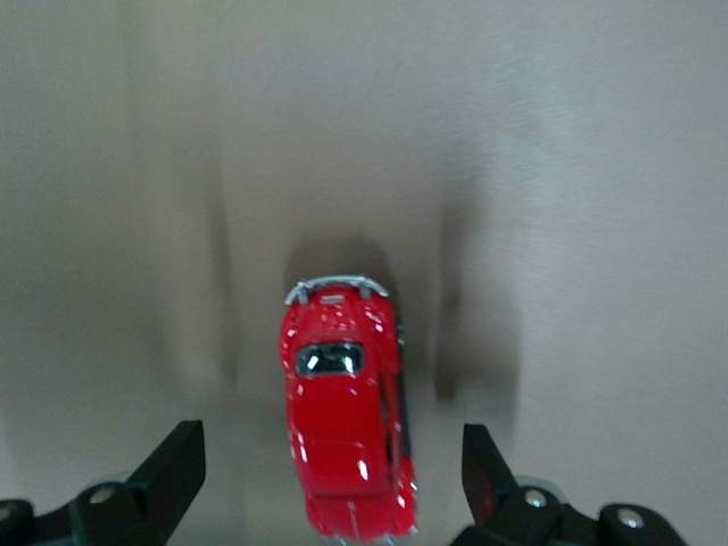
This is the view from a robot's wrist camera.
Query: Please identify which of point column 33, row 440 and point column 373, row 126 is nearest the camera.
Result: Should be point column 373, row 126.
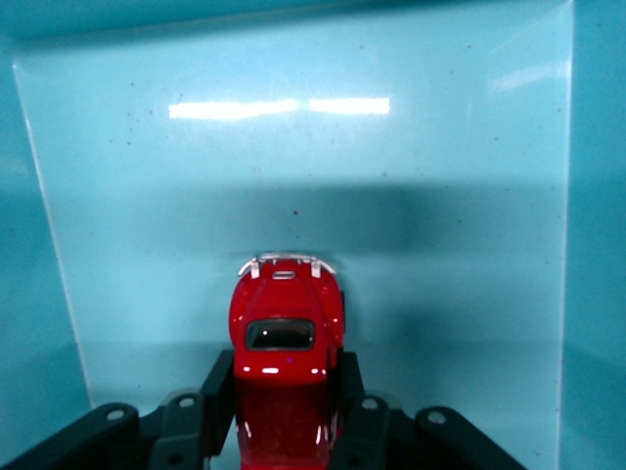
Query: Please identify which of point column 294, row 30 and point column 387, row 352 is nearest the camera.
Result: Should be point column 294, row 30.
